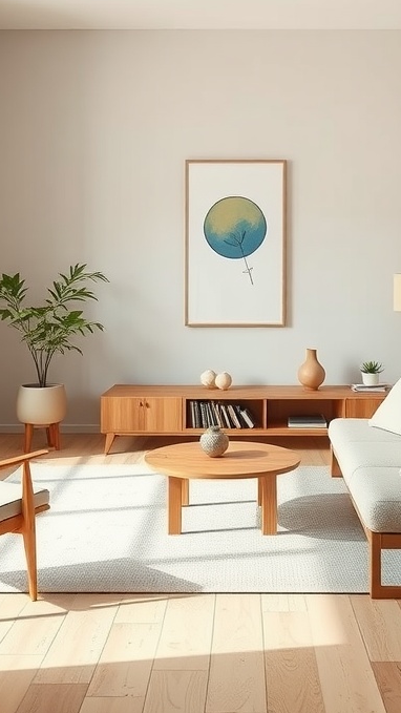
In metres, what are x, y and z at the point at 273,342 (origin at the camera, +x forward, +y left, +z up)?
(6.49, -0.53, 0.10)

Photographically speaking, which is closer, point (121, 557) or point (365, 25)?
point (121, 557)

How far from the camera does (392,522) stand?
3270 mm

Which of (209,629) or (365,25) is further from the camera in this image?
(365,25)

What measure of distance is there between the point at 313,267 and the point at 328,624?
369 centimetres

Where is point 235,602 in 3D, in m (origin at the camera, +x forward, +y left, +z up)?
(3.33, -0.13, -0.90)

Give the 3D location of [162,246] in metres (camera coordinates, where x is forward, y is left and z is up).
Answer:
(6.48, 0.28, 0.81)

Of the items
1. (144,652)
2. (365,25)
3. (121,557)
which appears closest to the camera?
(144,652)

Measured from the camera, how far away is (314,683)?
2.68 m

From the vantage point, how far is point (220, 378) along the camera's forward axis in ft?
19.8

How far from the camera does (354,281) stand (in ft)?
21.1

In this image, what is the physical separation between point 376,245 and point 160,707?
4478 millimetres

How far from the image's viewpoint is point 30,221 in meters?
6.52

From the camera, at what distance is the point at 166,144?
641 cm

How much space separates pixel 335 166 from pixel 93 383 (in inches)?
94.1

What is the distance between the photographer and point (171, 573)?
3.63 metres

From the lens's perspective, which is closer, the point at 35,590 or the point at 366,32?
the point at 35,590

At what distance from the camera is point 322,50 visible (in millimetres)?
6295

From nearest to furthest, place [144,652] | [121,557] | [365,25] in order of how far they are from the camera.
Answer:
[144,652] → [121,557] → [365,25]

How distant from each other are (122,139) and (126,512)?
10.0ft

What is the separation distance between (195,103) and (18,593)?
408cm

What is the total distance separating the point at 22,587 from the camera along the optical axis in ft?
11.4

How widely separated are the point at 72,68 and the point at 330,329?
2.69 metres
